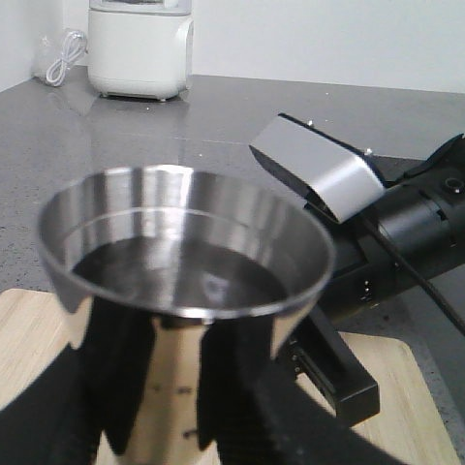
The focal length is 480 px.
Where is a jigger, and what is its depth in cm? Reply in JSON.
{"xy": [185, 271], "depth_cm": 11.1}
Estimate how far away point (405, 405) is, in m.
0.264
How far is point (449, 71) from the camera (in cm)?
116.9
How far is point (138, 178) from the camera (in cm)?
10.6
